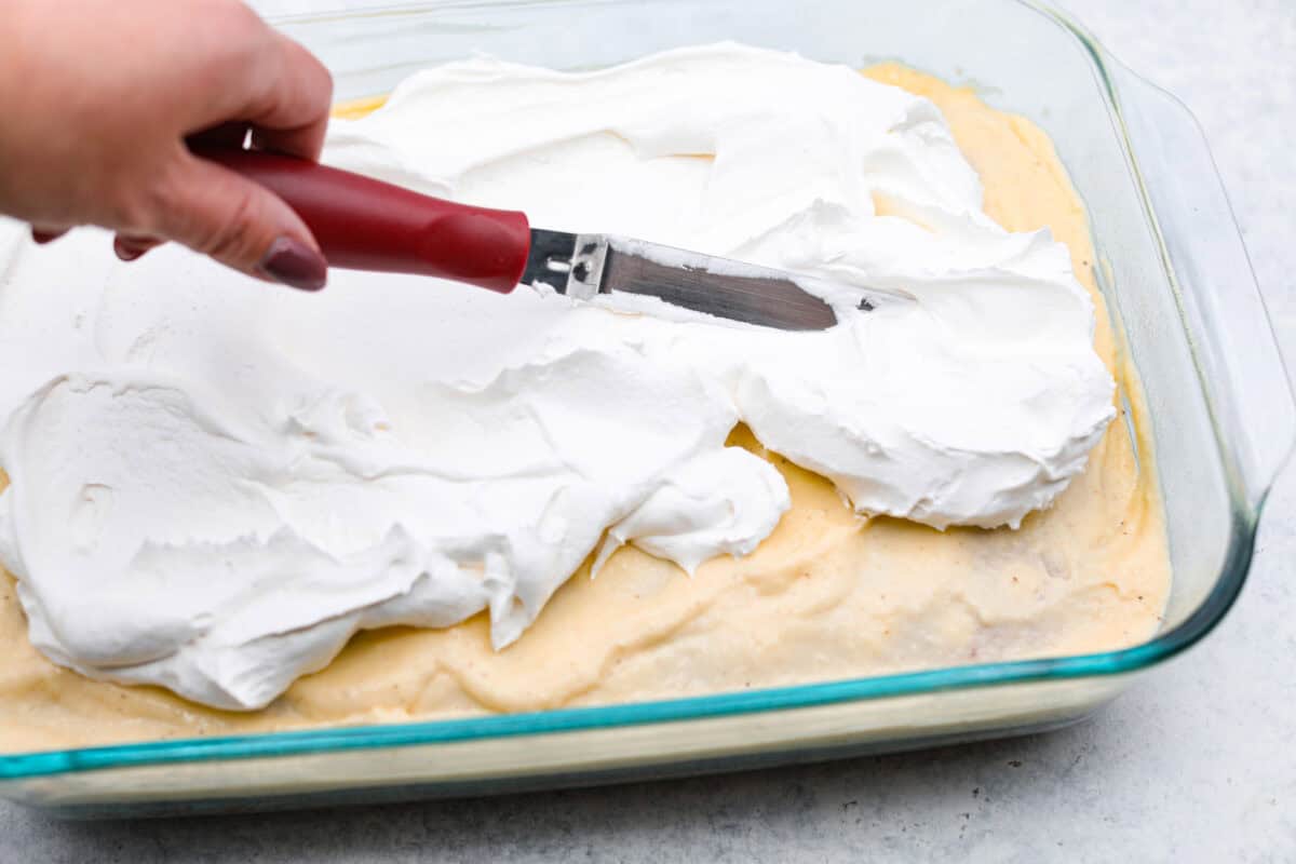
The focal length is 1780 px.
Q: width of the red knife handle @ (391, 221) (inches)? Answer in JSON.
A: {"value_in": 0.9}
Q: The offset spatula @ (516, 248), length end to end (inches)? Answer in JSON.
A: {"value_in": 7.5}
Q: Test: the offset spatula @ (516, 248) width greater than 1.4 inches? Answer in JSON.
A: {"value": false}
Q: What's the camera's distance to the red knife handle @ (391, 221) (inches)? Answer in JSON.
A: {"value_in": 18.9}
